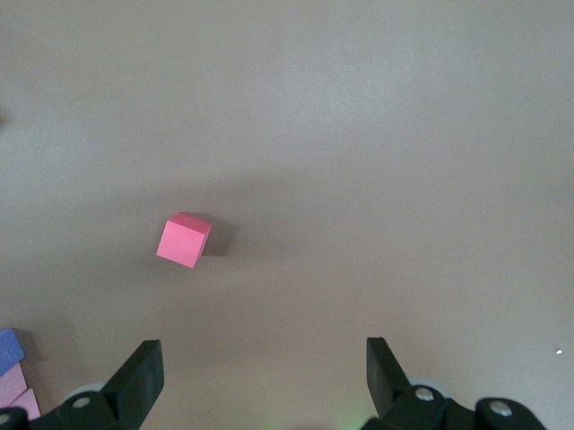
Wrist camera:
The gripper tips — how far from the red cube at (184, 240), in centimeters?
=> 38.4 centimeters
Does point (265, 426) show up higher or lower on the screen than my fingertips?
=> lower
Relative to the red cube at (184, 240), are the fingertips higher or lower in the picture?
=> lower
